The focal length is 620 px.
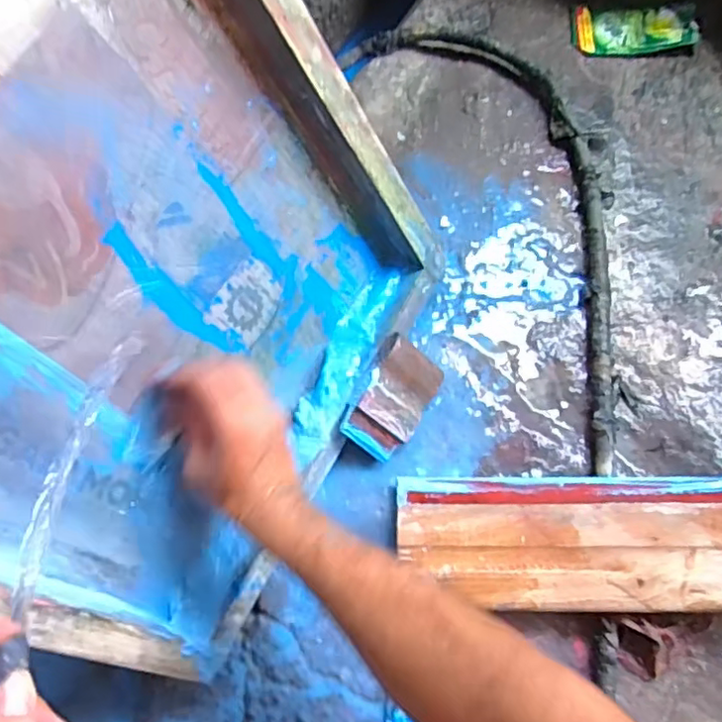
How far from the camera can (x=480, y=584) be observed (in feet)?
1.73

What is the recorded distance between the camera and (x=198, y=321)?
1.611 feet

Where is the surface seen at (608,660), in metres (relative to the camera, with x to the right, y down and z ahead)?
(0.220, 0.266, 0.533)

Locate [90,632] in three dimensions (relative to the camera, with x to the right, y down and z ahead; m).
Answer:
(-0.187, 0.188, 0.421)

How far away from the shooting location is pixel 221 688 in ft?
1.78

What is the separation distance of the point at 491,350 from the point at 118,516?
1.283ft

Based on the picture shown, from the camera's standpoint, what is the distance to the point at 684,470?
0.60 meters

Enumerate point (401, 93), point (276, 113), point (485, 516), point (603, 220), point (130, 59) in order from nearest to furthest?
point (130, 59)
point (276, 113)
point (485, 516)
point (603, 220)
point (401, 93)

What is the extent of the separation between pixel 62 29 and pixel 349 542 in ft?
1.20

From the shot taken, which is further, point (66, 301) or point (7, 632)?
point (66, 301)

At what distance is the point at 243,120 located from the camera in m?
0.47

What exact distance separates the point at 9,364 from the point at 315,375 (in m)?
0.27

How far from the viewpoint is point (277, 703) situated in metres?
0.54

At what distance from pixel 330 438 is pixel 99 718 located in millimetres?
324

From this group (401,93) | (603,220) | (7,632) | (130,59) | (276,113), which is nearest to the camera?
(7,632)

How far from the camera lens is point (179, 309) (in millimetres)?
475

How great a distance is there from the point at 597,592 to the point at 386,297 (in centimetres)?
33.4

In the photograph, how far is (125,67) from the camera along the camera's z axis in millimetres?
405

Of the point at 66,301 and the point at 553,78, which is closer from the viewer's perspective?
the point at 66,301

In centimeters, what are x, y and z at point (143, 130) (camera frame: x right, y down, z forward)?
(-14.5, -15.4, 42.1)

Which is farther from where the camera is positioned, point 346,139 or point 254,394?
point 346,139

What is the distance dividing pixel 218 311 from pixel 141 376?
81 mm

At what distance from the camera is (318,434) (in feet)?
1.86
